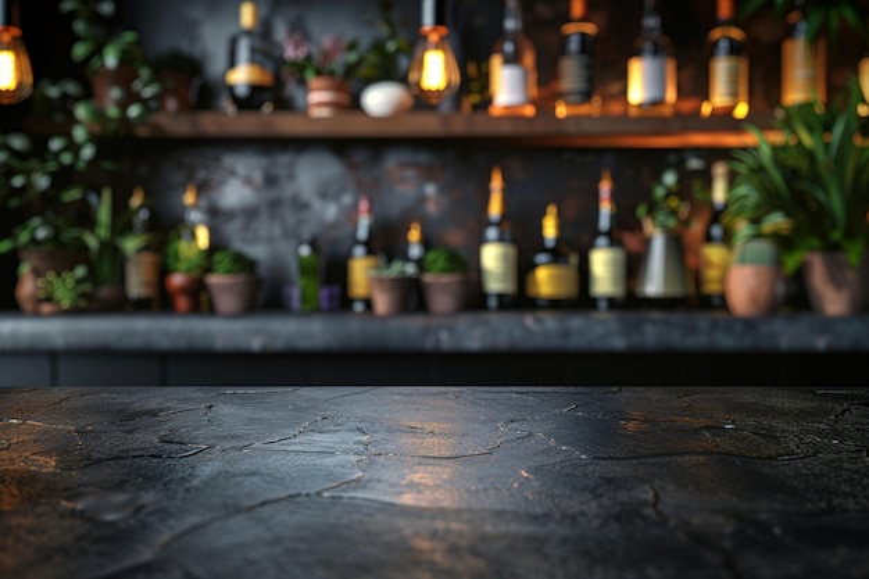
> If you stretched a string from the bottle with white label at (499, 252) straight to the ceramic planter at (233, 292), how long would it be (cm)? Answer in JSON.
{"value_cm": 56}
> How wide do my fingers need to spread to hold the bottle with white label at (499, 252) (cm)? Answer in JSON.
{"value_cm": 8}
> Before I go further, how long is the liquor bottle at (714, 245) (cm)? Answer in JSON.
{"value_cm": 31}
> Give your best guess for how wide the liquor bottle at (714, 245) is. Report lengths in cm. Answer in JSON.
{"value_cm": 6}
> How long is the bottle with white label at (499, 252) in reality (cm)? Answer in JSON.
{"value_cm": 31}
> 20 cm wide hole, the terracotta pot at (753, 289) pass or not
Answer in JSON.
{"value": true}
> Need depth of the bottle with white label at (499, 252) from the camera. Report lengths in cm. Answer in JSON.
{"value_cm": 258}
